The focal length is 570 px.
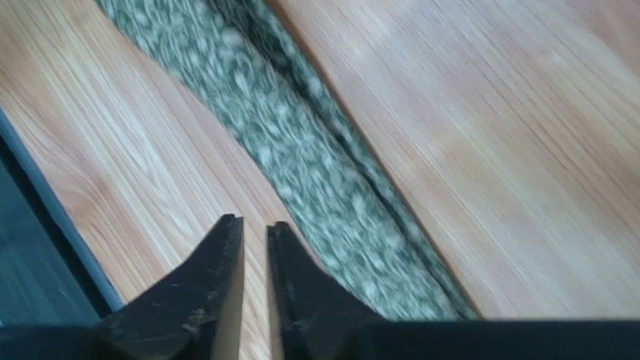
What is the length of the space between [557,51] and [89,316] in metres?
0.292

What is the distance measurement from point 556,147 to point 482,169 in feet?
0.071

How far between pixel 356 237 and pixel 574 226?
0.215ft

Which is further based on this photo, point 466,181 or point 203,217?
point 203,217

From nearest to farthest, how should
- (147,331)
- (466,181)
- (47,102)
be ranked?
(147,331)
(466,181)
(47,102)

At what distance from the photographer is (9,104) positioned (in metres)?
0.315

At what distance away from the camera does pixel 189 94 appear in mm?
235

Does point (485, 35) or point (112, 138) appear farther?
point (112, 138)

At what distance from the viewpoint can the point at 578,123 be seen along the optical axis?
16.0 centimetres

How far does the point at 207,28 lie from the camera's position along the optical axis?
0.624 ft

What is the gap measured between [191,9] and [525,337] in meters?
0.176

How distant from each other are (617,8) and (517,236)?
69 mm

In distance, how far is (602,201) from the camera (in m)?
0.163

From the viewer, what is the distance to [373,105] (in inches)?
7.51

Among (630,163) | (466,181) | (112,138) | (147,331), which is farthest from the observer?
(112,138)

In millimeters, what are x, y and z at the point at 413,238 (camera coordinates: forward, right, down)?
(193, 30, 19)

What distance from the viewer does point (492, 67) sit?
0.167 m

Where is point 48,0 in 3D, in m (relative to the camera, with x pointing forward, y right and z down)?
(0.268, -0.137, -0.090)

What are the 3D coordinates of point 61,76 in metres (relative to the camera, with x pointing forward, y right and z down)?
(0.280, -0.135, -0.054)

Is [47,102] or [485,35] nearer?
[485,35]

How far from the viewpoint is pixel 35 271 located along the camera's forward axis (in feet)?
1.148

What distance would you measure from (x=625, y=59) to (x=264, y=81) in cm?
10.4

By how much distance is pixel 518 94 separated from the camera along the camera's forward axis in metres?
0.166
